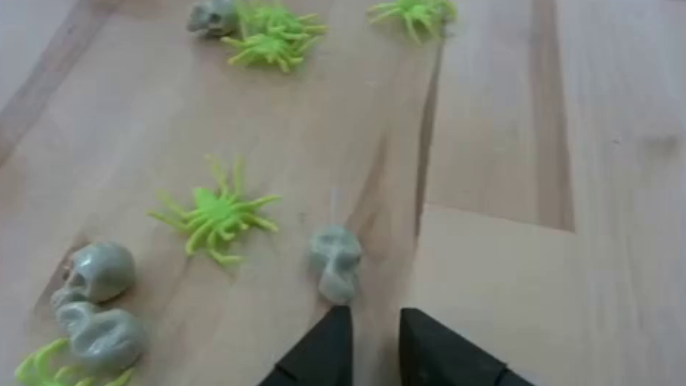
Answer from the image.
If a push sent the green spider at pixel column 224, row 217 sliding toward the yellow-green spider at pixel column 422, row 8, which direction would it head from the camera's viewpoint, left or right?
right

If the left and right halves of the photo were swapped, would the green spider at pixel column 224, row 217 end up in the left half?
no

